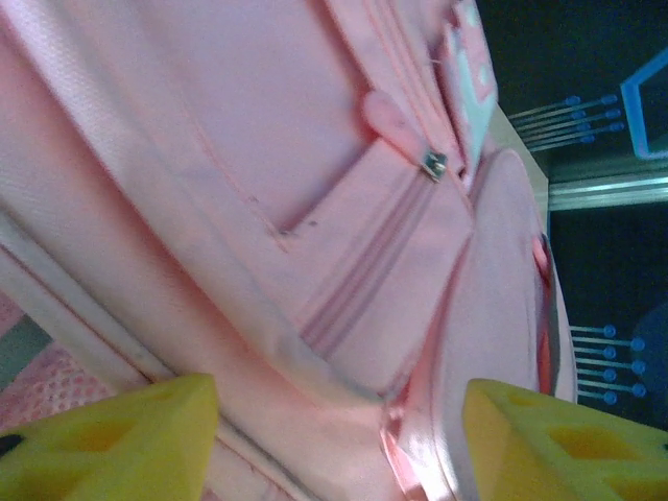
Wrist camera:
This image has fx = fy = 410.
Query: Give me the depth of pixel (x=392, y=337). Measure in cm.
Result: Roughly 12.9 cm from the viewpoint.
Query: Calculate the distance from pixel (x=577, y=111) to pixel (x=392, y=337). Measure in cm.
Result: Looks like 58.1 cm.
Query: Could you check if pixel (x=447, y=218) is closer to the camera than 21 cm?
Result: yes
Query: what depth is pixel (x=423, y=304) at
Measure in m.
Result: Estimated at 0.142 m.
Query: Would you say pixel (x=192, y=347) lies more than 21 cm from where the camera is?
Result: no
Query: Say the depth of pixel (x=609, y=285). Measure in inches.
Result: Its depth is about 28.2 in.
